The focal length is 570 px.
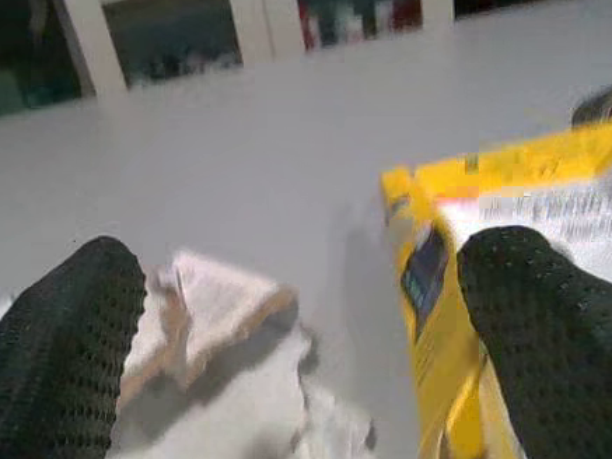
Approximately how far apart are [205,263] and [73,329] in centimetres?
18.4

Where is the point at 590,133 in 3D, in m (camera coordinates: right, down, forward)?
(0.129, -0.044, 0.270)

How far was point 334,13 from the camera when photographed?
1177 millimetres

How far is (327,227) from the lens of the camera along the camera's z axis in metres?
0.316

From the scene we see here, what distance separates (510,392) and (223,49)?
1127 mm

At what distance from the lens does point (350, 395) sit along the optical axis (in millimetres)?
201

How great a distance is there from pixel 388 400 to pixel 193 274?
99 mm

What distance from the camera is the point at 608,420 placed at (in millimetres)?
68

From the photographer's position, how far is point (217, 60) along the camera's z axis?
3.736ft

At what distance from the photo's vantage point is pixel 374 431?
18.5cm

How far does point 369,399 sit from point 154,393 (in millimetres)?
75

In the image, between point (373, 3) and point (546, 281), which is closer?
point (546, 281)

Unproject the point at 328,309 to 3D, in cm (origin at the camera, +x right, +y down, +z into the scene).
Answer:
(0.9, 3.5, 25.2)

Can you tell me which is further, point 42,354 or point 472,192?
point 472,192

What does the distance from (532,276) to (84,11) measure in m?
1.134

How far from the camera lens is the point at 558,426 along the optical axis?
0.256ft

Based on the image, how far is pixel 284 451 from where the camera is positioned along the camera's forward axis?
0.580ft

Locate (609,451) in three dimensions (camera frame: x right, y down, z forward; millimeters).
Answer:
(34, 25, 68)

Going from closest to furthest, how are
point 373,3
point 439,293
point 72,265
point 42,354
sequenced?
point 42,354 → point 72,265 → point 439,293 → point 373,3

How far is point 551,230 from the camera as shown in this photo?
242 millimetres

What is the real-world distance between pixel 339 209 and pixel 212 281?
114mm

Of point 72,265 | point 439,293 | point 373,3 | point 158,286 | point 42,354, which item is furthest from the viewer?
point 373,3

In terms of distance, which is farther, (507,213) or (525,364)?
(507,213)
